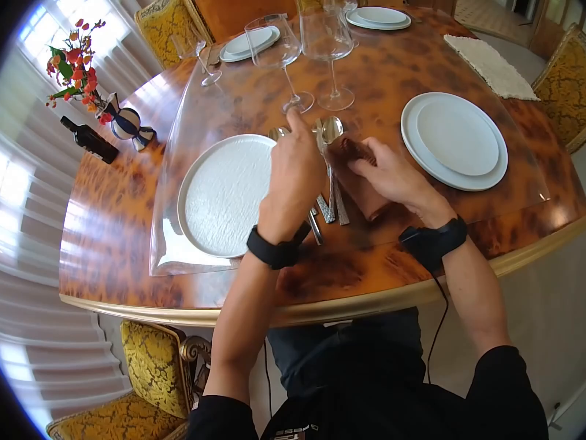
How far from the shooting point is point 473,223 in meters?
0.286

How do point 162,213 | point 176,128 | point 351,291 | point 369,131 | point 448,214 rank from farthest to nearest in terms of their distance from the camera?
point 176,128 > point 162,213 > point 369,131 > point 351,291 > point 448,214

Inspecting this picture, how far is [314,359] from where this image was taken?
48.5cm

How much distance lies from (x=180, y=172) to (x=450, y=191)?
55.8 centimetres

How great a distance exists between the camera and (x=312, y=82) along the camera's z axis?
45.5 centimetres

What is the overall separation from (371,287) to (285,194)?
188 millimetres

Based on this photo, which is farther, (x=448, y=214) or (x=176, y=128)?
(x=176, y=128)

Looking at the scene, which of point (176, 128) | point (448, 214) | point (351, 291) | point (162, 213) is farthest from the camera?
point (176, 128)

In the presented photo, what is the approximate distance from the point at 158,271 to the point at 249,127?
0.371 metres

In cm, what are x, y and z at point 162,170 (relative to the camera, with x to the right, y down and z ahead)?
(-34.6, -13.0, 51.3)

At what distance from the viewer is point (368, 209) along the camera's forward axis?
0.286 m

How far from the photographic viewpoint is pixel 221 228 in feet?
1.212

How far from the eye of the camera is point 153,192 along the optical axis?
0.496 metres

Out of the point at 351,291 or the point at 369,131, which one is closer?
the point at 351,291

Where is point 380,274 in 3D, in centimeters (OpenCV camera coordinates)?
(12.7, 8.1, 30.7)

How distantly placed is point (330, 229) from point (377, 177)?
116mm

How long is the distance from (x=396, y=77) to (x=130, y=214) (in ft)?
2.486

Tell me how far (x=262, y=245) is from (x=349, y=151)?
0.168 meters

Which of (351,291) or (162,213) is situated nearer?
(351,291)

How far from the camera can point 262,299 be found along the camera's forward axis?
251mm

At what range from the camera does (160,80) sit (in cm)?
160.6

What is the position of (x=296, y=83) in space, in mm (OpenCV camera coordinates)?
(2, -325, 468)

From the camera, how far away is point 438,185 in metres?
0.316
